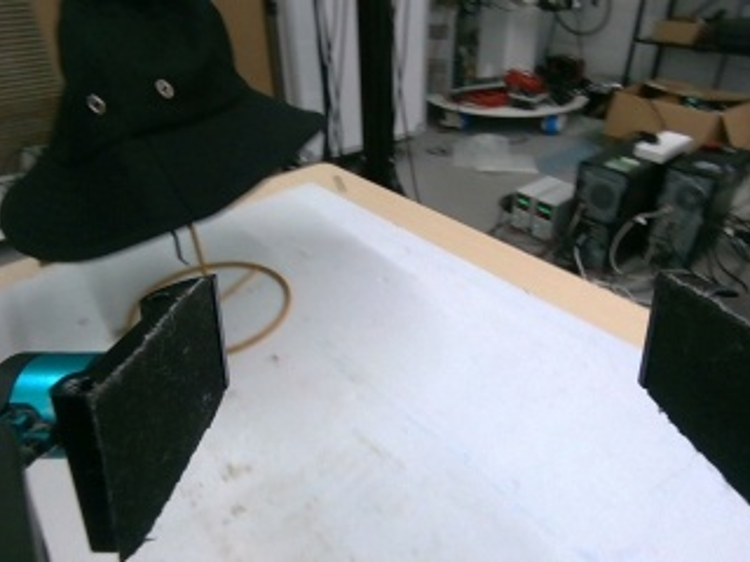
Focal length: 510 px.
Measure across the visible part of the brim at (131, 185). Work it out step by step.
Physical span ≈ 22.7 cm
Endpoints: (0, 221), (309, 137)
Span in pixels = √((309 − 0)² + (221 − 137)²) = 320 px
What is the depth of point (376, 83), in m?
1.514
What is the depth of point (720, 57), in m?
2.803
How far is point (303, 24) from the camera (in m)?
2.005
